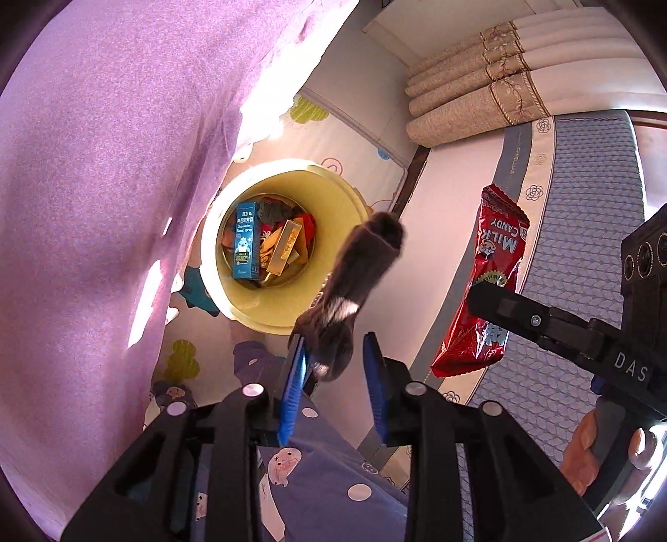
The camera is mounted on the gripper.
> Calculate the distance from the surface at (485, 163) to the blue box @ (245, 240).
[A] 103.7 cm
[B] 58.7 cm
B
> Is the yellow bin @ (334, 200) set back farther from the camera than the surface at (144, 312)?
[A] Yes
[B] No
A
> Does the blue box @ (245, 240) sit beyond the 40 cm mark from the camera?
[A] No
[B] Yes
B
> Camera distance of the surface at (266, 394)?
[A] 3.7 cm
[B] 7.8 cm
B
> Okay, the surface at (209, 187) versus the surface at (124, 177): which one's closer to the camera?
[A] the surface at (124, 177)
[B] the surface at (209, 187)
A
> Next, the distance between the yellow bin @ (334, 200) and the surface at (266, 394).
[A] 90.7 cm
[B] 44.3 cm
B
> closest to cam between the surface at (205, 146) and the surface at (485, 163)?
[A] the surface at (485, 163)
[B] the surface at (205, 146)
B
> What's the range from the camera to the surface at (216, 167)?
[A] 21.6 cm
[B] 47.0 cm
A
